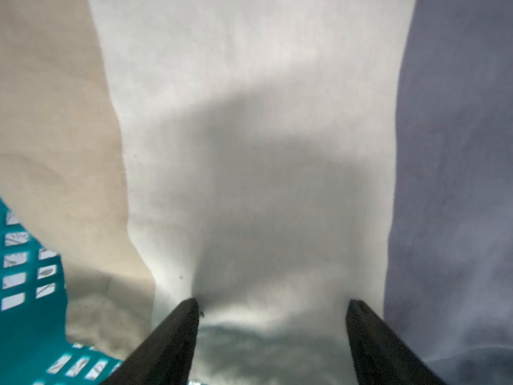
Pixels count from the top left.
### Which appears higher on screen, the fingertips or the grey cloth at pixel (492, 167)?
The grey cloth at pixel (492, 167) is higher in the picture.

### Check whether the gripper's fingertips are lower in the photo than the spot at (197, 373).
No.

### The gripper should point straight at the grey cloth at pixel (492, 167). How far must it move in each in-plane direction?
The offset is 0.083 m right and 0.058 m up.

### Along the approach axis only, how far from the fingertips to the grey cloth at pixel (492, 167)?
It's 0.017 m.

